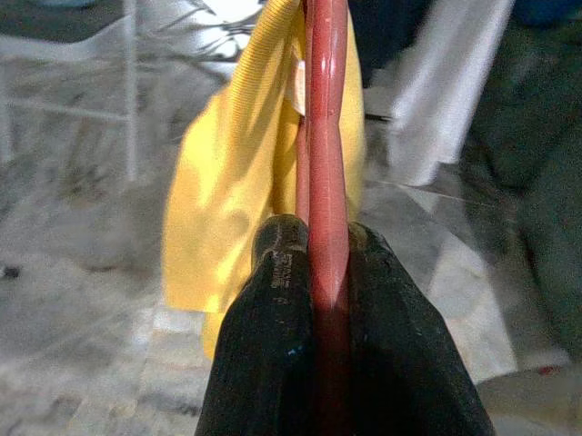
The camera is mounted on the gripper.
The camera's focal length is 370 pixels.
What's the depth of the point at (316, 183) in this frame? 87 mm
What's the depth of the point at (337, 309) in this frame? 70 mm
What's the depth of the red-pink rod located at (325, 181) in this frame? 86 mm
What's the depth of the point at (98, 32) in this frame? 890 mm
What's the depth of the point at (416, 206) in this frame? 1123 mm
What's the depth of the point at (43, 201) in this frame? 1030 mm
